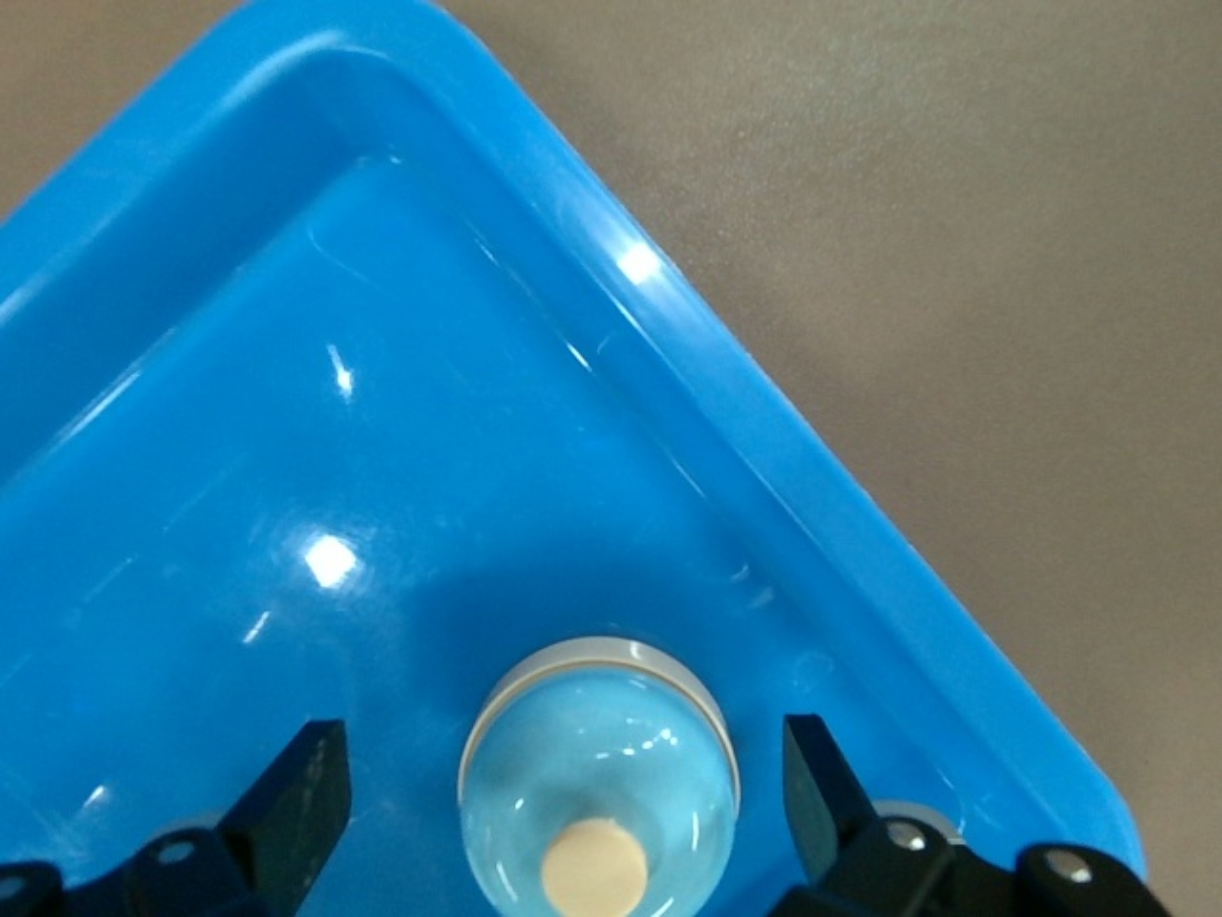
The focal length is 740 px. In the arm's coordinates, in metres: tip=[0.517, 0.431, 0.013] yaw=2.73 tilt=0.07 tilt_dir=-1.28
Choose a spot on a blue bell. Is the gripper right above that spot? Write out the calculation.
Blue bell: at (600, 776)
Where the gripper would land: (566, 730)
Gap right in the image ~ 0.008 m
Gap up in the image ~ -0.001 m
Image right, in the arm's axes = (cos(yaw), sin(yaw)) = (cos(2.73), sin(2.73)) = (-0.916, 0.400)
Image up, in the arm's axes = (-sin(yaw), cos(yaw)) = (-0.400, -0.916)
Move = gap right * image right + gap up * image up = 0.008 * (-0.916, 0.400) + (-0.001) * (-0.400, -0.916) = (-0.007, 0.004) m
Goal = tip + move = (0.517, 0.431) + (-0.007, 0.004) = (0.510, 0.435) m
Distance to move = sqrt((-0.007)**2 + 0.004**2) = 0.008 m
Lined up (within 0.02 m)? 0.008 < 0.02, so yes
